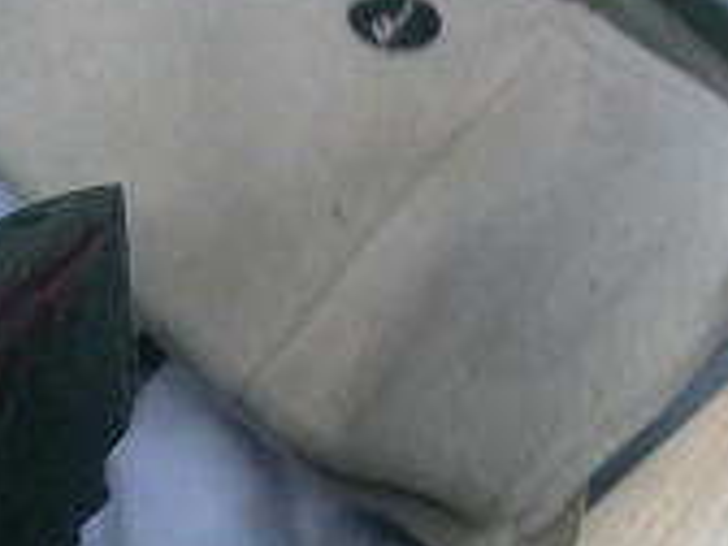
Estimate the camera's range to the spot at [348, 171]. In mm, please. Leave out the unit.
Answer: 135
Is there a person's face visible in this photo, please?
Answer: No, no face is visible.
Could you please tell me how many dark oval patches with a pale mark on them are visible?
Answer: There is one dark oval patch with a pale mark.
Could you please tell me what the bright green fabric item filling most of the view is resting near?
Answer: The large fabric item is actually beige or greyish, not bright green.
Tell me the distance between the point at [210, 318] and the spot at [348, 171]. In mm, please. Leave out the unit.
Answer: 30
